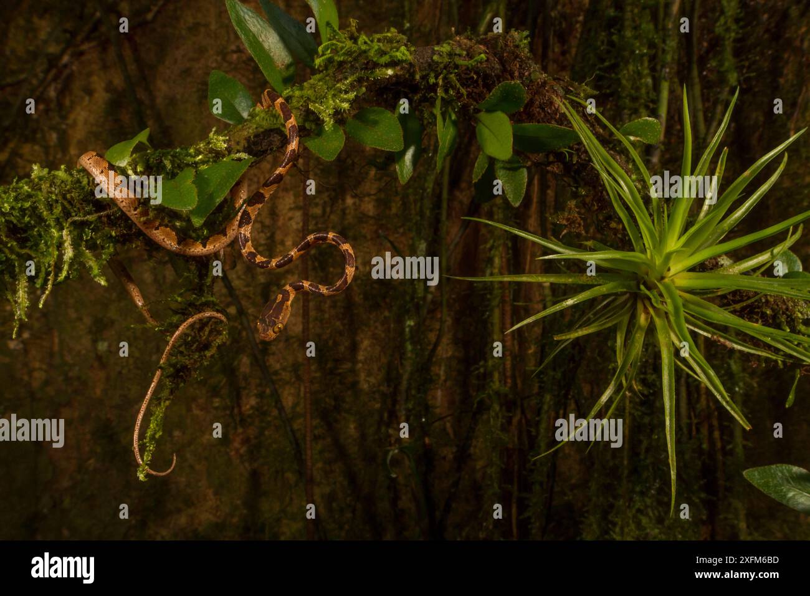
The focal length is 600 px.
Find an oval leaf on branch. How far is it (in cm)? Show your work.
Pixel: (409, 146)
Opposite edges: (404, 183), (412, 113)
Size in pixels = √((412 - 404)² + (183 - 113)²) = 70 px
Physical size ≈ 4.5 cm
Depth = focal length · physical size / size in pixels = 600 · 4.5 / 70 = 38.6 cm
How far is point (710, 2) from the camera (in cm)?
57.0
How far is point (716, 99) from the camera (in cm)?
56.6
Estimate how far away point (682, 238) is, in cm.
33.9
